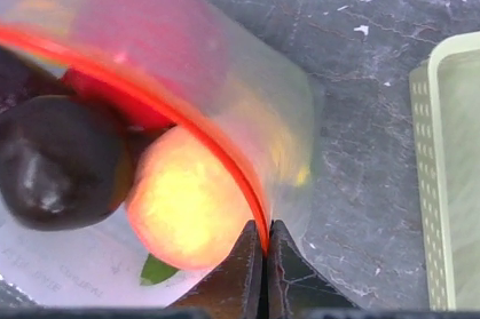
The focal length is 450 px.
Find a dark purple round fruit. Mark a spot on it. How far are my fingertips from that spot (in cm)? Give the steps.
Where the fingertips would meet: pixel (265, 225), depth ≈ 14.9 cm
Dark purple round fruit: pixel (61, 161), depth ≈ 17.6 cm
Forward = object depth − fingertip depth = 17.6 − 14.9 = 2.7 cm
Right of the fingertips ≈ -8.1 cm
Down from the fingertips ≈ -2.2 cm
Total distance = √(forward² + right² + down²) = √(2.7² + (-8.1)² + (-2.2)²) = 8.8 cm
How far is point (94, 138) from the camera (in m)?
0.19
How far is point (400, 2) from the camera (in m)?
0.34
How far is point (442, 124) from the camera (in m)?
0.35
